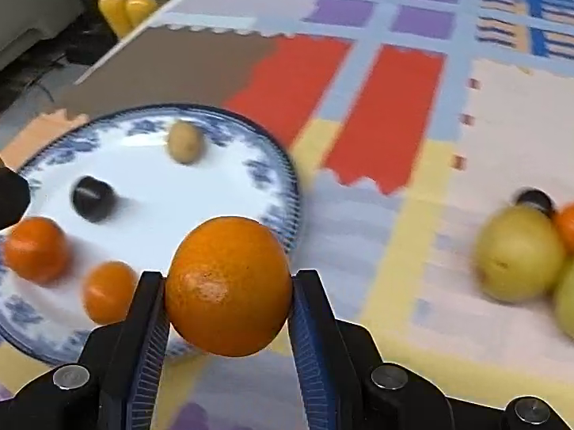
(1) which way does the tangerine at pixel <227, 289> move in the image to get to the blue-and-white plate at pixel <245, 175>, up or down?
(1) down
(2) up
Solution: 2
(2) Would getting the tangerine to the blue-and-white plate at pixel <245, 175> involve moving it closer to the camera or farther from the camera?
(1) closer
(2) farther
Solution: 2
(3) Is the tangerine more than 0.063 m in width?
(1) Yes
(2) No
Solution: 2
